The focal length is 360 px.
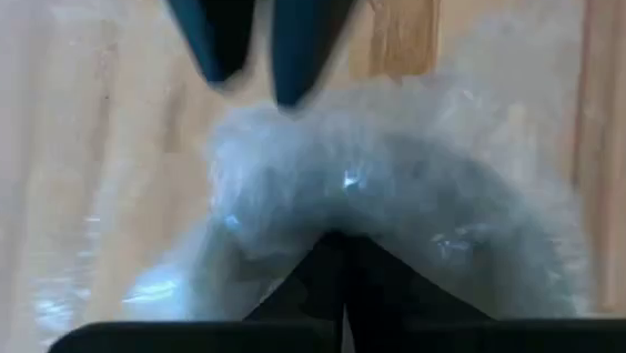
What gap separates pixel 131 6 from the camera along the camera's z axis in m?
0.219

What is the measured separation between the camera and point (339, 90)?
0.652ft

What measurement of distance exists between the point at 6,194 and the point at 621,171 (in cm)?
33.9

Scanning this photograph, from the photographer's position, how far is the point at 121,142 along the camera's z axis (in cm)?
20.8

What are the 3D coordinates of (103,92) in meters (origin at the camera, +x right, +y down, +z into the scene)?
(-0.124, -0.050, 0.214)

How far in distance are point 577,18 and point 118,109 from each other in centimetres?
25.9

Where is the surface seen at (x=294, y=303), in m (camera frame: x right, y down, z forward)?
(-0.003, 0.022, 0.061)

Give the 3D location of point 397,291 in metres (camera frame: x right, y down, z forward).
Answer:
(0.016, 0.021, 0.066)

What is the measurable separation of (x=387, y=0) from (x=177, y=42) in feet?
0.406

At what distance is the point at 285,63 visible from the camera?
0.067m

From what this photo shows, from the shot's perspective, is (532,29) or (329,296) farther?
(532,29)

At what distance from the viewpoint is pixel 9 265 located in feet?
0.674

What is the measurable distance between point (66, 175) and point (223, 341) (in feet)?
0.732

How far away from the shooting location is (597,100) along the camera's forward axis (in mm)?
185

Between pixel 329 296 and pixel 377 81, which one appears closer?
pixel 329 296

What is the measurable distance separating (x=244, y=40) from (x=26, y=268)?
0.213 metres

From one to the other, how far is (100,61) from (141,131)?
0.172 ft

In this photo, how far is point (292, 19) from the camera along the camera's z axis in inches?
2.40

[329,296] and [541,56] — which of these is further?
[541,56]

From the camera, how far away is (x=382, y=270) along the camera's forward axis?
76 millimetres

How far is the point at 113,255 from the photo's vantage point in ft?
0.656
